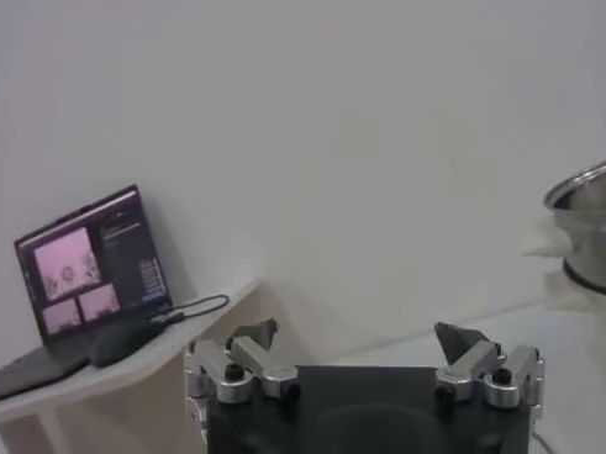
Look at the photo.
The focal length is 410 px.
quick q: the spot at (347,200) farther from cam than the spot at (148,368)? Yes or no?
Answer:
yes
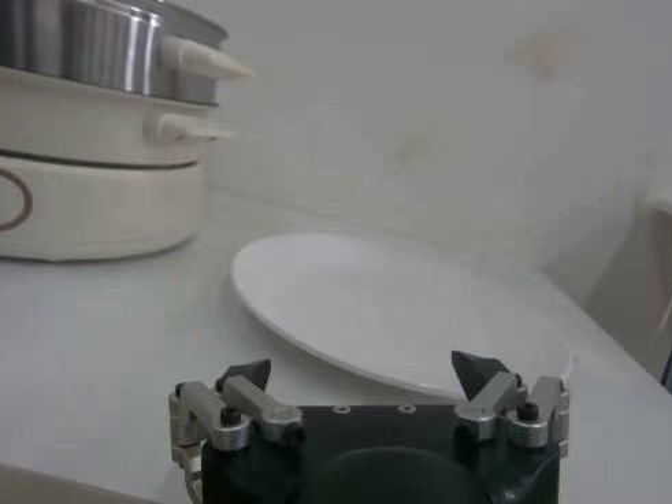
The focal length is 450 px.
quick q: the spot at (107,140) farther from cam than the spot at (367,419)? Yes or no?
Answer:
yes
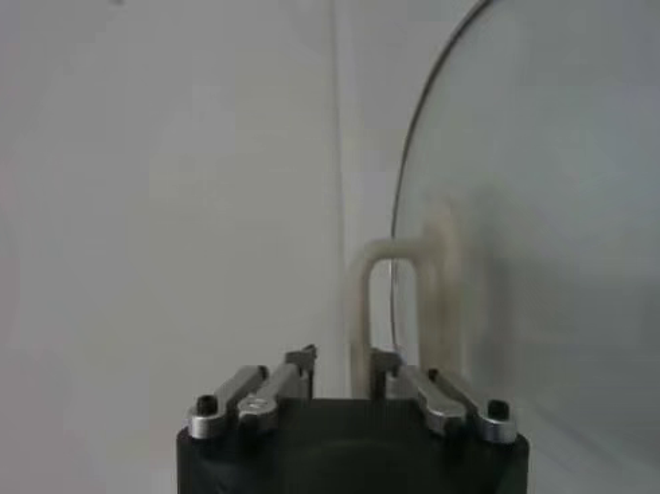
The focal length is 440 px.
quick q: the spot at (187,240) farther from cam than the spot at (530,222)? Yes or no?
Answer:
yes
